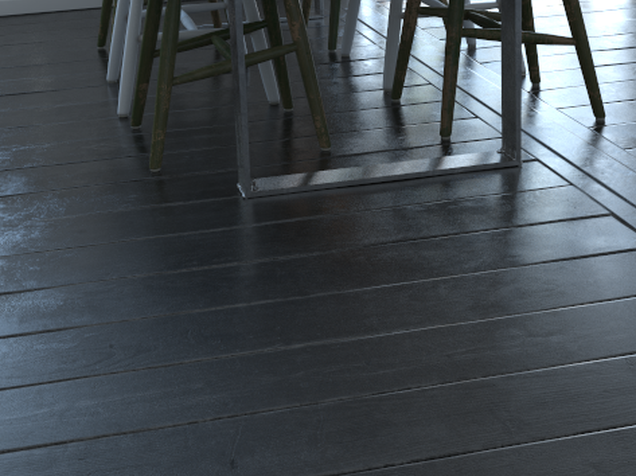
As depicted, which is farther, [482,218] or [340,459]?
[482,218]

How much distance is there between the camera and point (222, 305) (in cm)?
200

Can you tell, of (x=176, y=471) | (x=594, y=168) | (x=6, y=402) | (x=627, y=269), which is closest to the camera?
(x=176, y=471)

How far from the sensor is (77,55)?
3757 millimetres

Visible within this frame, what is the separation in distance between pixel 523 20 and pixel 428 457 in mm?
1792

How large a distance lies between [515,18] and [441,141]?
405 millimetres

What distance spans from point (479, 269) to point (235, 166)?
0.77 metres

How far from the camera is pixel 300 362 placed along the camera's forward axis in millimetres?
1805

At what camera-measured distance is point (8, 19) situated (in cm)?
437

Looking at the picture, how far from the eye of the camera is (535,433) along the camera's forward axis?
1606 mm

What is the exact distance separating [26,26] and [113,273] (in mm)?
2372

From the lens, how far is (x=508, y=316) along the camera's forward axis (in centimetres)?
192

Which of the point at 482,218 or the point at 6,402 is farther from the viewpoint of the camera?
the point at 482,218

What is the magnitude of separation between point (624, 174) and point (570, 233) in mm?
341

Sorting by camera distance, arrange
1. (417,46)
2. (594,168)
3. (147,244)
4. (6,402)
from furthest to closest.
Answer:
(417,46), (594,168), (147,244), (6,402)

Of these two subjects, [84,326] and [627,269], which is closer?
[84,326]

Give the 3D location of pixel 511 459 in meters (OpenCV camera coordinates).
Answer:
(0.24, 0.28, 1.55)

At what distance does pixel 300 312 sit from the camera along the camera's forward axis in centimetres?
196

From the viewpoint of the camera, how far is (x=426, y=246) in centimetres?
220

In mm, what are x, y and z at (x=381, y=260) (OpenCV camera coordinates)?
(113, 38, 2149)

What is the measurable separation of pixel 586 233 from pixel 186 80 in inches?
37.3

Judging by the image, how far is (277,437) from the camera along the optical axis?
1.62m

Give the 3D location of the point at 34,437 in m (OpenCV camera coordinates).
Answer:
(-0.38, 0.27, 1.63)
